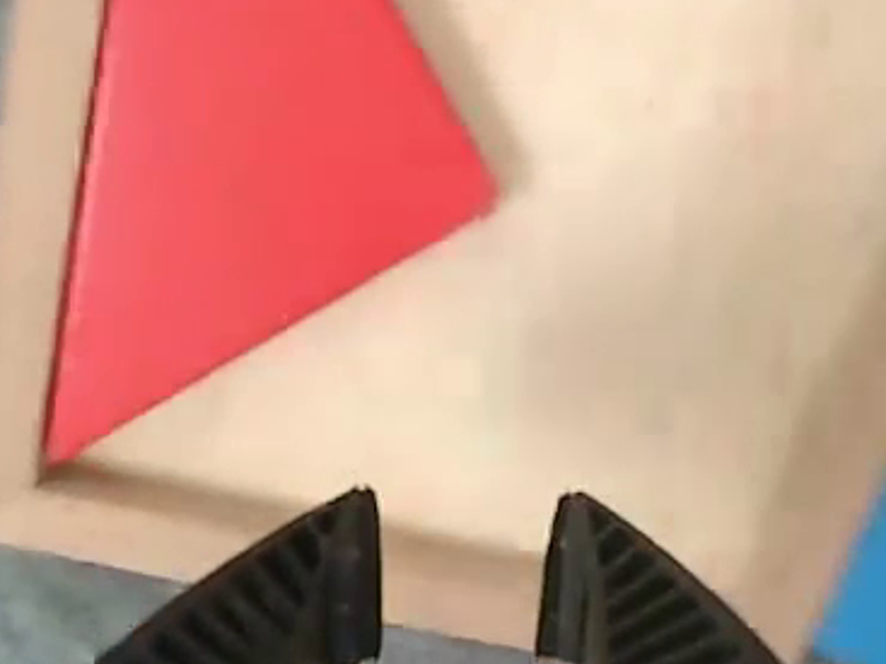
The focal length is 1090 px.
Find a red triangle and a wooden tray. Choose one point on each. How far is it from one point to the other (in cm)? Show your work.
Red triangle: at (278, 141), depth ≈ 13.2 cm
Wooden tray: at (766, 37), depth ≈ 13.0 cm
Gap in the image plane ≈ 6.0 cm
Depth gap = 13.2 − 13.0 = 0.2 cm
Distance = √(gap in the image plane² + depth gap²) = √(6.0² + 0.2²) = 6.0 cm
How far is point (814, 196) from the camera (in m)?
0.137
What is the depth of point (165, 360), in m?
0.143
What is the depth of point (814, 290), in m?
0.141
